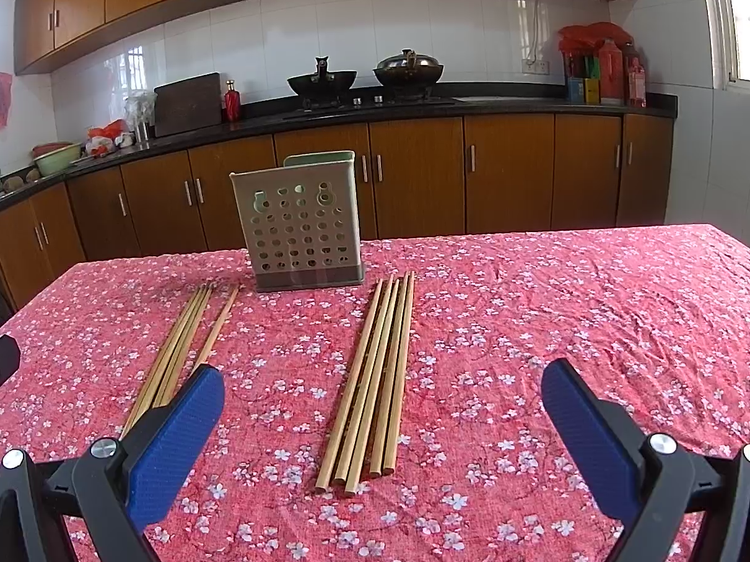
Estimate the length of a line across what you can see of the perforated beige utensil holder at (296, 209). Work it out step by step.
True size ≈ 12.7 cm
Edges: (242, 226), (357, 217)
Apparent size = √((357 − 242)² + (226 − 217)²) = 115 px
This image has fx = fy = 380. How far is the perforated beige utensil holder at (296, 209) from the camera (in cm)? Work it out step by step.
Distance from the camera = focal length × true size / apparent size = 380 × 12.7 / 115 = 42.0 cm
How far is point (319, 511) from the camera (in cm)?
18.4
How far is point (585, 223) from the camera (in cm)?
164.9
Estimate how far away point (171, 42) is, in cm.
167.2
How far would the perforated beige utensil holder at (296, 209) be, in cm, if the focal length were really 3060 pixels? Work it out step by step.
Distance from the camera = focal length × true size / apparent size = 3060 × 12.7 / 115 = 337.9 cm
